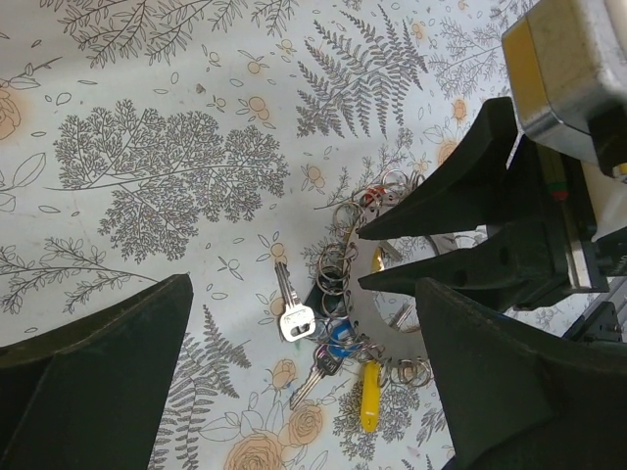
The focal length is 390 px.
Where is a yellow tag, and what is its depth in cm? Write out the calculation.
Position in the image: (370, 397)
Edges: (368, 431), (374, 362)
Apparent size = √((374 − 368)² + (431 − 362)²) = 69 px
True size ≈ 4.7 cm
Depth = focal length × true size ÷ apparent size = 390 × 4.7 ÷ 69 = 26.6 cm
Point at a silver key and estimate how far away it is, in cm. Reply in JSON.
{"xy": [297, 323], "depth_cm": 25.5}
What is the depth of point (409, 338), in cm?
30.3
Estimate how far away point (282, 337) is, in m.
0.251
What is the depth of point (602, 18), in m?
0.091
